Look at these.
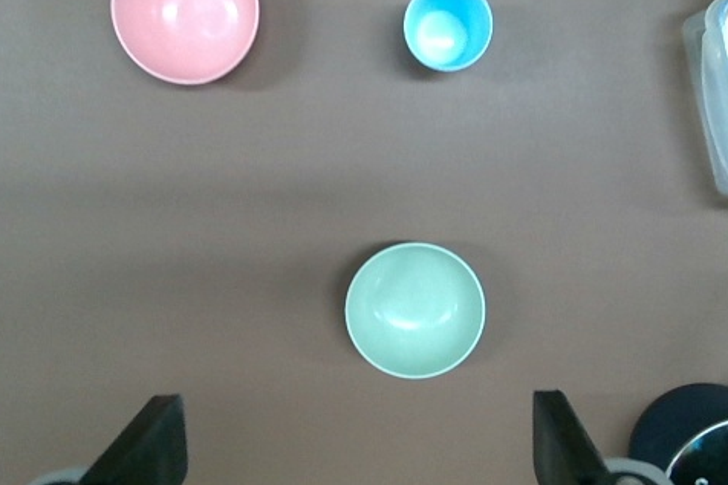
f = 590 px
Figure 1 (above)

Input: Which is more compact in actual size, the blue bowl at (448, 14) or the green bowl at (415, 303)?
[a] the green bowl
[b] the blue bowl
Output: b
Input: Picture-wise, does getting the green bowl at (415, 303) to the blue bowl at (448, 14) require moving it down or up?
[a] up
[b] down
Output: a
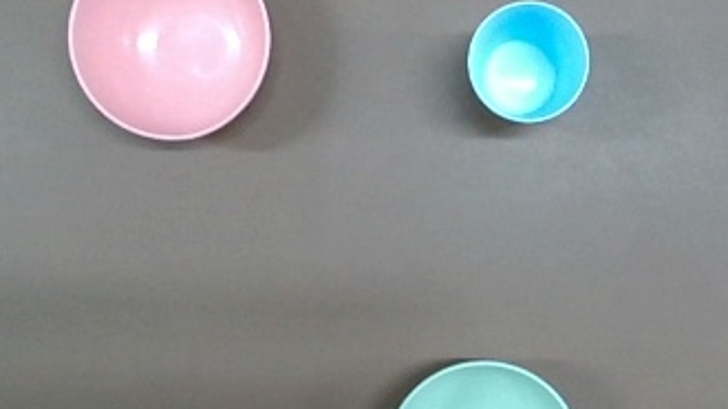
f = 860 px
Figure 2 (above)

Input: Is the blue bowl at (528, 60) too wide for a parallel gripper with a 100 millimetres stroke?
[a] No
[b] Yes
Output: a
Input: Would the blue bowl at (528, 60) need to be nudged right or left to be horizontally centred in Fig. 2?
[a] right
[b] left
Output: b
